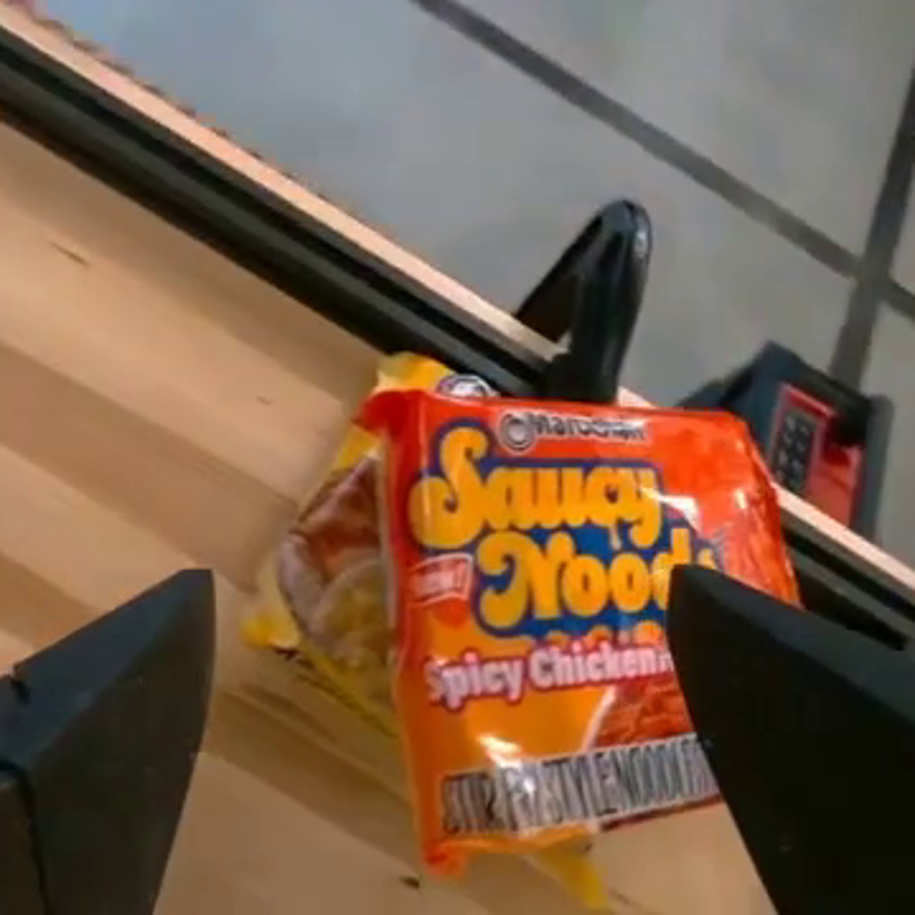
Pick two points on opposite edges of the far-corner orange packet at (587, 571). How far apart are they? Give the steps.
True size ≈ 10.5 cm
Edges: (566, 403), (619, 821)
Size in pixels = sqrt((619 - 566)^2 + (821 - 403)^2) = 421 px
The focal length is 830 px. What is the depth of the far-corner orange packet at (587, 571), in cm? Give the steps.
Depth = focal length * true size / size in pixels = 830 * 10.5 / 421 = 20.7 cm
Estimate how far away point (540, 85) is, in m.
1.661
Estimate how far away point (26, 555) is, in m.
0.235
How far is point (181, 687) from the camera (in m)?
0.090
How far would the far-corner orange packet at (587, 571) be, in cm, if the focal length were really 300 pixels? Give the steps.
Depth = focal length * true size / size in pixels = 300 * 10.5 / 421 = 7.5 cm
